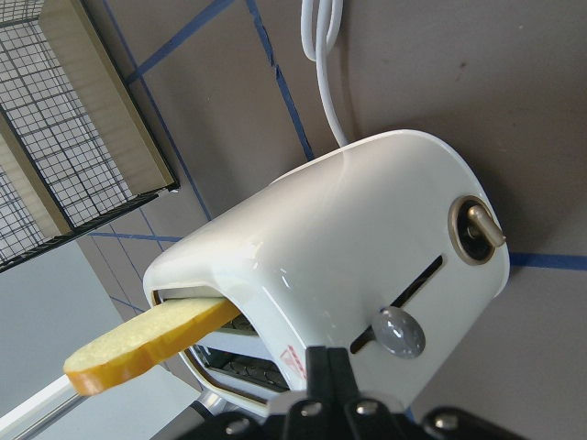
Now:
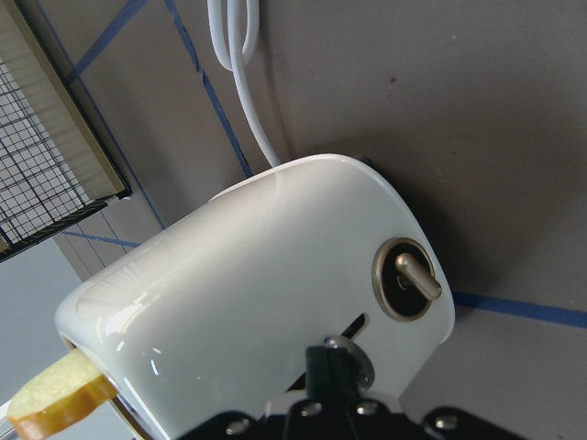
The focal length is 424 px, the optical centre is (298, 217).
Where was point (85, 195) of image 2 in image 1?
[129, 191]
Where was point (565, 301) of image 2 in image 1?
out of view
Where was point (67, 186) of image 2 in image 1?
[112, 182]
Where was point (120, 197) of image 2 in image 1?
[169, 189]
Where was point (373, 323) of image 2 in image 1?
[449, 264]
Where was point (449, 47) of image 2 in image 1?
[517, 35]
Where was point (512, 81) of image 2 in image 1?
[570, 61]
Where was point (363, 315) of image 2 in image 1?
[441, 256]
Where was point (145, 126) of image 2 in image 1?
[206, 120]
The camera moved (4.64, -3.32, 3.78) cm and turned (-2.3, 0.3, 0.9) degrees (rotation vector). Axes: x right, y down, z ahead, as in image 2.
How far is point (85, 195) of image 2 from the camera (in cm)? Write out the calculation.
Match in image 1: (129, 191)
Lens distortion: small
With the camera's turn undone = (129, 191) rotated by (2.3, -0.3, -0.9) degrees = (125, 176)
Disparity in x = 125 - 85 = 40 px
Pixels from centre = 125 - 298 = -173 px
Depth = (focal length * move right - pixels from centre * move ahead) / disparity = (424 * 4.64 - (-173) * 3.78) / 40 = (1967.36 - (-653.94)) / 40 = 2621.3 / 40 = 65.5 cm
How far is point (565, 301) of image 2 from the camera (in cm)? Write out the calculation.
Match in image 1: out of view, so can't triangulate
Depth ≈ 19.8 cm
